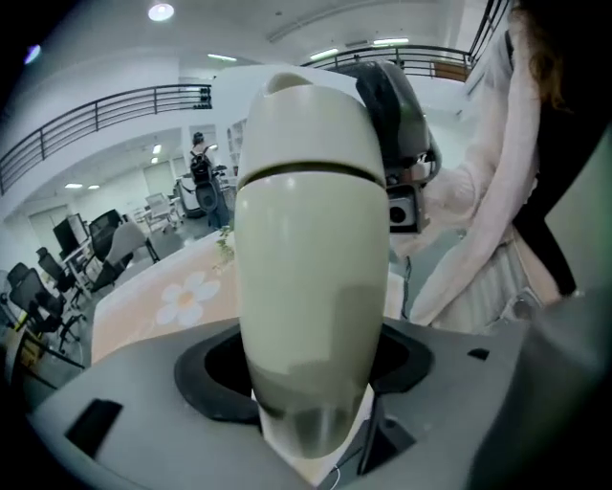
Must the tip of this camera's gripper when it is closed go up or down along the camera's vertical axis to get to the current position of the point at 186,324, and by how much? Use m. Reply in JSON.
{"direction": "down", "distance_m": 0.114}

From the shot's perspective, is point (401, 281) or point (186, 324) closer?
point (186, 324)

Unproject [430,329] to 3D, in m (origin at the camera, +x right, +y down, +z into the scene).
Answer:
(0.090, 0.062, 0.076)

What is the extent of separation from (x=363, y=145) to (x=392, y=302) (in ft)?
1.023

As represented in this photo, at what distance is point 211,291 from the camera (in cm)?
30.6

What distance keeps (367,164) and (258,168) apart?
0.061m

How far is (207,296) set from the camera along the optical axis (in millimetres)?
293

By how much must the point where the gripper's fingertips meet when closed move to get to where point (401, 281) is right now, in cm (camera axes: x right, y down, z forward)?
(22.5, 3.9, 20.5)

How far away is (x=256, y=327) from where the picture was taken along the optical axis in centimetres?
7.2

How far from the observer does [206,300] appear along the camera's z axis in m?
0.284

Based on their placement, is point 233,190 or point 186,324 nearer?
point 186,324

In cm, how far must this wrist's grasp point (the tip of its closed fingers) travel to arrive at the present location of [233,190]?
358.1

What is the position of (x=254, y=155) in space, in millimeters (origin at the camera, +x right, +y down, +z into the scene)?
(-31, -52, 74)

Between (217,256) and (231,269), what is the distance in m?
0.099

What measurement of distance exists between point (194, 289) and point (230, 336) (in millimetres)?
338

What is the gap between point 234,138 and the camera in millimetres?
2502

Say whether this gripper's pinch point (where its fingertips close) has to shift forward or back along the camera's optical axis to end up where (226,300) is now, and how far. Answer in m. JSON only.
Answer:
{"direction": "forward", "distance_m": 0.178}

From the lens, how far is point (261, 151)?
0.072 meters

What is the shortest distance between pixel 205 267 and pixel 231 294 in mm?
158

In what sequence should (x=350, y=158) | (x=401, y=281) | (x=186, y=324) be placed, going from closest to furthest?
(x=350, y=158), (x=186, y=324), (x=401, y=281)

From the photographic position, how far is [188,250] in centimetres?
45.0

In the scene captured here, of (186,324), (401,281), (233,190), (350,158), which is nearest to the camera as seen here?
(350,158)

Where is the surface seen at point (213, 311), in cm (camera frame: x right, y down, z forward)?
(-19.8, 14.3, 26.1)

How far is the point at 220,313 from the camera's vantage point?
25.9cm

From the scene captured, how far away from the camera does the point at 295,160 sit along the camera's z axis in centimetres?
7.0

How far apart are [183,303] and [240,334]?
32.7 cm
